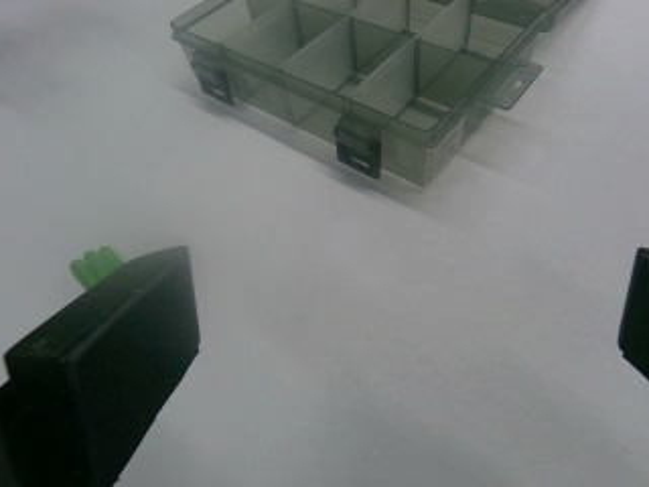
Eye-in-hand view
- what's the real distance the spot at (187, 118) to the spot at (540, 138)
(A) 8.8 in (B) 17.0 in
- (A) 8.8 in
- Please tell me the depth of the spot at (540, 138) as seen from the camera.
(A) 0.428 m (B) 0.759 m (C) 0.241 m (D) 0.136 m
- (C) 0.241 m
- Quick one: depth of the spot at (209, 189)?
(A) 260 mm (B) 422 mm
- (A) 260 mm
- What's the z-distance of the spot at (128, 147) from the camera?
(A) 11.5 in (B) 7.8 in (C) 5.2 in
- (A) 11.5 in
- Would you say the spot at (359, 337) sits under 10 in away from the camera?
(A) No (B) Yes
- (B) Yes
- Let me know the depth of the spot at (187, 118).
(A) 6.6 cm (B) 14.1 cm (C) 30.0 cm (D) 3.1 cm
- (C) 30.0 cm
